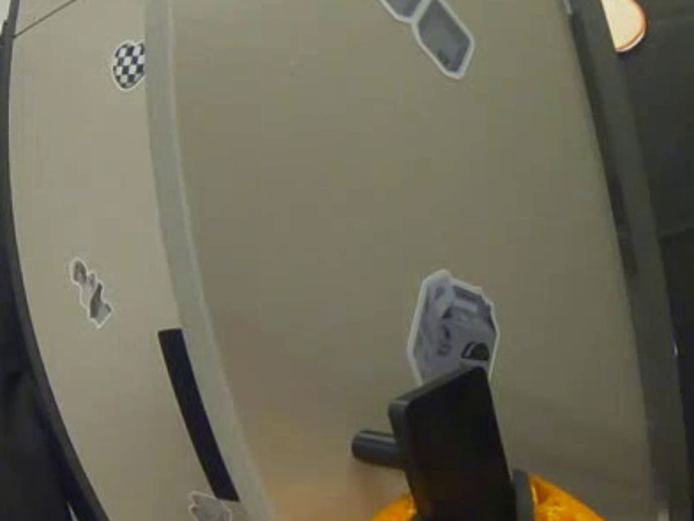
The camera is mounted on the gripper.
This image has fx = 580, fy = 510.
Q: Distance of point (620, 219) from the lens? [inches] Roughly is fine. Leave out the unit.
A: 11
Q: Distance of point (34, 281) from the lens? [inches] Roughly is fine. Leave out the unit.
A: 18
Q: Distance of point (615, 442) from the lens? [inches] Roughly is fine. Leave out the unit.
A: 10
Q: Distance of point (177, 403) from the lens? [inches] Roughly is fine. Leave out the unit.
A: 16
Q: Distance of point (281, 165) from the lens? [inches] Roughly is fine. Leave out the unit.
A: 6
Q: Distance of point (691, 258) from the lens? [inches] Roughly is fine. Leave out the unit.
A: 29
